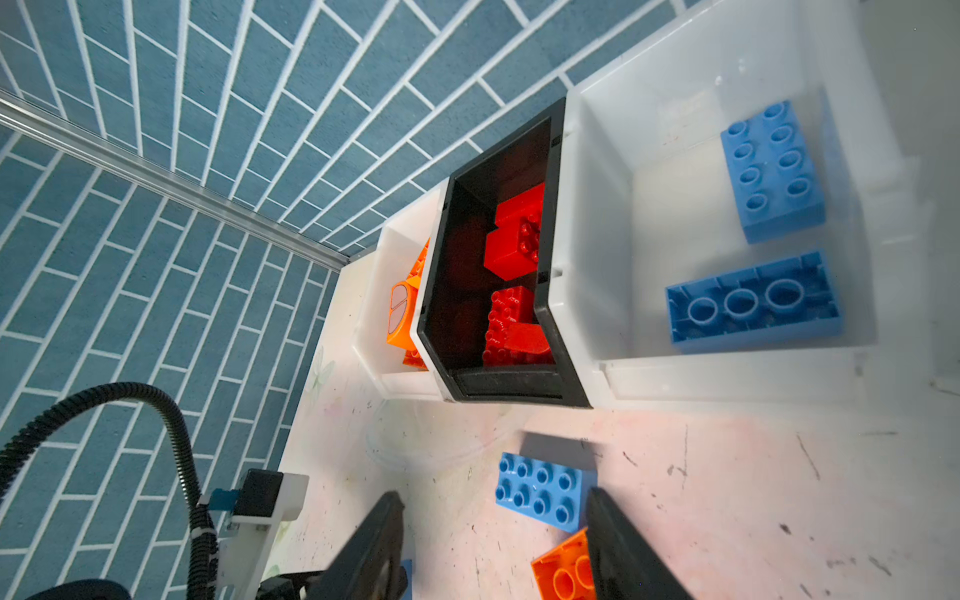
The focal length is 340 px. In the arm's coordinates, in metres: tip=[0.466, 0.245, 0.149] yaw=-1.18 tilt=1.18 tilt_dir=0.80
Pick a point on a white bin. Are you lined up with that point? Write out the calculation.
White bin: at (648, 223)
Going straight down, the gripper lands at: (666, 518)
Error right in the image ≈ 0.037 m (measured in the arm's xy plane; from this camera angle, the point appears left of the landing spot)
Error up in the image ≈ 0.165 m
Image right, in the arm's axes = (cos(yaw), sin(yaw)) = (cos(-1.18), sin(-1.18)) = (0.381, -0.925)
Image up, in the arm's axes = (-sin(yaw), cos(yaw)) = (0.925, 0.381)
Move = error right × image right + error up × image up = 0.037 × (0.381, -0.925) + 0.165 × (0.925, 0.381) = (0.167, 0.029) m
Goal = tip + move = (0.466, 0.245) + (0.167, 0.029) = (0.633, 0.274) m
Length of the move = √(0.167² + 0.029²) = 0.169 m
Lined up (within 0.02 m)? 0.169 ≥ 0.02, so no
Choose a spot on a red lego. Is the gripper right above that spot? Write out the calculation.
Red lego: at (511, 255)
Going straight down, the gripper lands at: (666, 518)
Error right in the image ≈ -0.062 m
Error up in the image ≈ 0.179 m
Image right, in the arm's axes = (cos(yaw), sin(yaw)) = (cos(-1.18), sin(-1.18)) = (0.381, -0.925)
Image up, in the arm's axes = (-sin(yaw), cos(yaw)) = (0.925, 0.381)
Move = error right × image right + error up × image up = -0.062 × (0.381, -0.925) + 0.179 × (0.925, 0.381) = (0.142, 0.126) m
Goal = tip + move = (0.466, 0.245) + (0.142, 0.126) = (0.608, 0.371) m
Length of the move = √(0.142² + 0.126²) = 0.190 m
Lined up (within 0.02 m)? 0.190 ≥ 0.02, so no
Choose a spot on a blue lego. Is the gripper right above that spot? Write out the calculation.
Blue lego: at (778, 192)
Going straight down, the gripper lands at: (666, 518)
Error right in the image ≈ 0.099 m
Error up in the image ≈ 0.131 m
Image right, in the arm's axes = (cos(yaw), sin(yaw)) = (cos(-1.18), sin(-1.18)) = (0.381, -0.925)
Image up, in the arm's axes = (-sin(yaw), cos(yaw)) = (0.925, 0.381)
Move = error right × image right + error up × image up = 0.099 × (0.381, -0.925) + 0.131 × (0.925, 0.381) = (0.159, -0.042) m
Goal = tip + move = (0.466, 0.245) + (0.159, -0.042) = (0.625, 0.203) m
Length of the move = √(0.159² + (-0.042)²) = 0.164 m
Lined up (within 0.02 m)? 0.164 ≥ 0.02, so no
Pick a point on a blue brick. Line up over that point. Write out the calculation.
Blue brick: at (405, 36)
Going straight down, the gripper lands at: (666, 518)
Error right in the image ≈ -0.067 m
Error up in the image ≈ 0.333 m
Image right, in the arm's axes = (cos(yaw), sin(yaw)) = (cos(-1.18), sin(-1.18)) = (0.381, -0.925)
Image up, in the arm's axes = (-sin(yaw), cos(yaw)) = (0.925, 0.381)
Move = error right × image right + error up × image up = -0.067 × (0.381, -0.925) + 0.333 × (0.925, 0.381) = (0.282, 0.189) m
Goal = tip + move = (0.466, 0.245) + (0.282, 0.189) = (0.748, 0.434) m
Length of the move = √(0.282² + 0.189²) = 0.339 m
Lined up before the move (within 0.02 m)? 0.339 ≥ 0.02, so no
